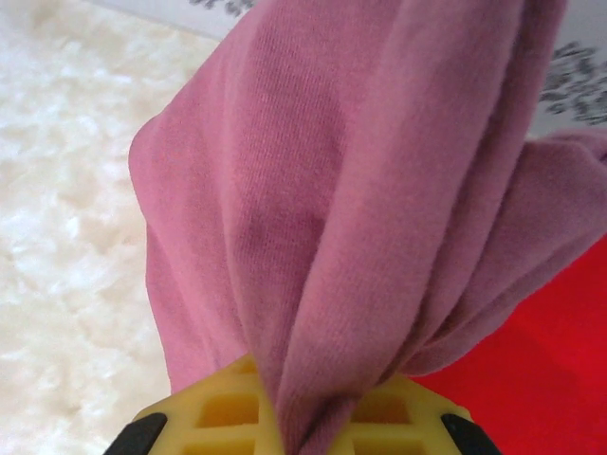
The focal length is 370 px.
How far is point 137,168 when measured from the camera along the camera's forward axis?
0.471ft

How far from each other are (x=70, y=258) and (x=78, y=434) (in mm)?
132

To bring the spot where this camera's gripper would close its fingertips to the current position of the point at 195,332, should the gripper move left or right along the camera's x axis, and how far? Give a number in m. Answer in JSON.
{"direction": "left", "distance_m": 0.044}

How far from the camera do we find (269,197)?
7.1cm

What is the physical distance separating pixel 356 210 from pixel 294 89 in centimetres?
2.8

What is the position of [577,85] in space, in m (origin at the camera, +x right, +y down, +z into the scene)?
(0.223, -0.119, 0.301)

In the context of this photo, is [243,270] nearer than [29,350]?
Yes

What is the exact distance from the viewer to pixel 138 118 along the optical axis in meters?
0.332

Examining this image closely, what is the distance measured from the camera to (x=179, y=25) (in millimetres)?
353

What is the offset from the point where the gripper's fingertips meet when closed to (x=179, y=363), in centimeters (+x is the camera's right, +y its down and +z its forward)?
(-5.4, 2.2, 6.8)

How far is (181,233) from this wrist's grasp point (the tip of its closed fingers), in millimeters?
61

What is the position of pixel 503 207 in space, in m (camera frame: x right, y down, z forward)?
(0.036, -0.004, 0.067)

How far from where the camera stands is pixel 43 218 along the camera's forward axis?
303 millimetres

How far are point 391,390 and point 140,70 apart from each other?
367 mm

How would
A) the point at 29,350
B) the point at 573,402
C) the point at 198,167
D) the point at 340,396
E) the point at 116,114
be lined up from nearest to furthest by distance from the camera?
the point at 340,396
the point at 198,167
the point at 573,402
the point at 29,350
the point at 116,114

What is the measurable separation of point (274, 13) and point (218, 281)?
0.236ft

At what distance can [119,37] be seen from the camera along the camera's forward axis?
349 millimetres

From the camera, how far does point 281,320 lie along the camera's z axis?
7.1 cm

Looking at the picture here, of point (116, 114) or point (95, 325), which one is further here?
point (116, 114)

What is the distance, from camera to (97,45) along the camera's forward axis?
1.133ft

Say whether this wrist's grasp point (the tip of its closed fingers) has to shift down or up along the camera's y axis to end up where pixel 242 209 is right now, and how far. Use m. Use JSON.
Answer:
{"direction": "up", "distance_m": 0.039}

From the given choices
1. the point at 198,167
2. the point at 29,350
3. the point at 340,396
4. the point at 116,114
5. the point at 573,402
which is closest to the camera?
the point at 340,396

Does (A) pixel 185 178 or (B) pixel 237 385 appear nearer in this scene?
(B) pixel 237 385

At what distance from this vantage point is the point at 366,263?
0.056 meters

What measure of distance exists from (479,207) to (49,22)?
1.430 ft

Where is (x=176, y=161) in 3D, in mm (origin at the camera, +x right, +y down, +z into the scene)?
(-42, -23, 123)
